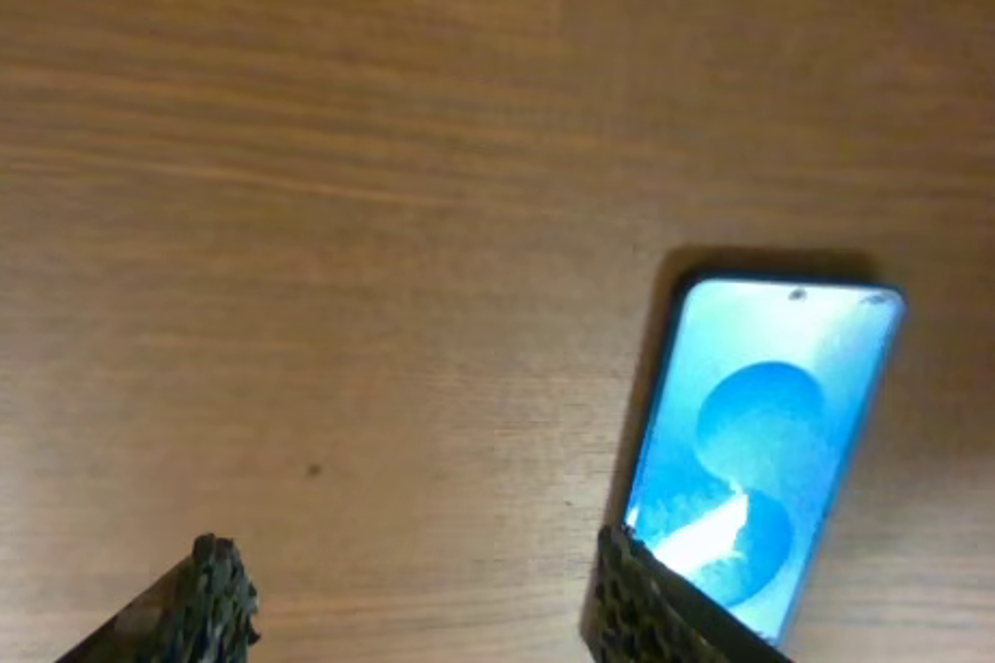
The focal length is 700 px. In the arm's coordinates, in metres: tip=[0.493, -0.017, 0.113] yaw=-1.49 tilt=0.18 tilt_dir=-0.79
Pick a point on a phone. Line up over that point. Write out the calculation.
Phone: at (778, 344)
Where the gripper would land: (370, 306)
Gap right in the picture: about 0.127 m
Gap up in the picture: about -0.014 m
Picture right, in the arm's axes = (cos(yaw), sin(yaw)) = (cos(-1.49), sin(-1.49)) = (0.081, -0.997)
Picture up, in the arm's axes = (-sin(yaw), cos(yaw)) = (0.997, 0.081)
Move = gap right * picture right + gap up * picture up = 0.127 * (0.081, -0.997) + (-0.014) * (0.997, 0.081) = (-0.004, -0.128) m
Goal = tip + move = (0.493, -0.017) + (-0.004, -0.128) = (0.489, -0.145) m
Distance to move = sqrt((-0.004)^2 + (-0.128)^2) = 0.128 m
Lined up before the move (within 0.02 m)? 0.128 >= 0.02, so no
